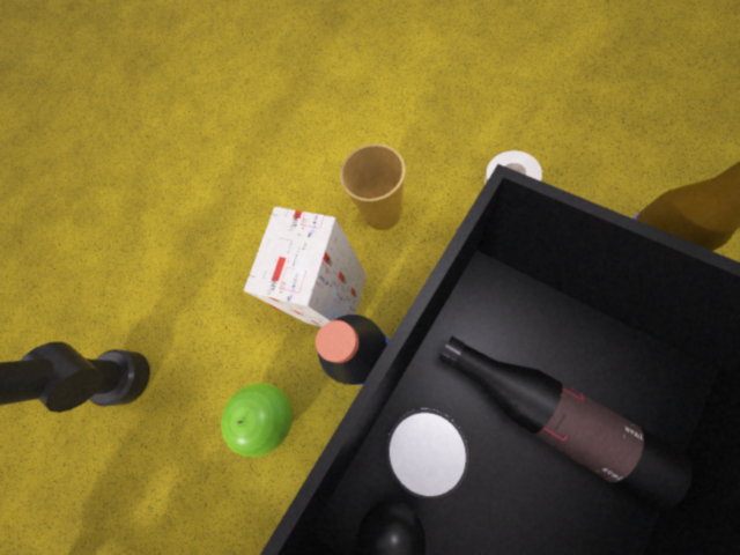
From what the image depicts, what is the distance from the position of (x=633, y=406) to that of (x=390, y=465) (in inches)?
10.49

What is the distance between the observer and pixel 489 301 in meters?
0.428

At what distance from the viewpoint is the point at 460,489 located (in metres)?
0.374

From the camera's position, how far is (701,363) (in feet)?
1.226

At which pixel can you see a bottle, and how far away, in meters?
(345,345), 0.254 meters

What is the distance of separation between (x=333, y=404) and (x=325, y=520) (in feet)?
0.399

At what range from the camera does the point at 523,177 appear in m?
0.289

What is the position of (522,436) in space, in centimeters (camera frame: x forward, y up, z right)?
(38.0, -17.3, 16.6)

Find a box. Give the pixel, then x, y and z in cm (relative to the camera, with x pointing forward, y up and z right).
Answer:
(306, 267), at (29.5, 0.8, -5.3)

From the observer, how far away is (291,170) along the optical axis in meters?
0.535

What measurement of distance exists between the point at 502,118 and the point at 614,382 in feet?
1.227

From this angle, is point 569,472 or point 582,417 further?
point 569,472

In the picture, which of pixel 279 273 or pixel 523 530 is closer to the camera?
pixel 279 273

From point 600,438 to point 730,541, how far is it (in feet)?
0.327

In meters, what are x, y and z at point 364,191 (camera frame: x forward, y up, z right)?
(0.466, 0.115, -0.007)

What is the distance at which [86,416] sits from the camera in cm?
46.8

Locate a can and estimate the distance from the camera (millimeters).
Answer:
(427,453), 358 millimeters

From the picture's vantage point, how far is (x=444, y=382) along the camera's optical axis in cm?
40.8

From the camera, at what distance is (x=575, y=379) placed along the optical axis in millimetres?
388

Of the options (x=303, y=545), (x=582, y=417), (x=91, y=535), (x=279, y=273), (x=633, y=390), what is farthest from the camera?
(x=91, y=535)
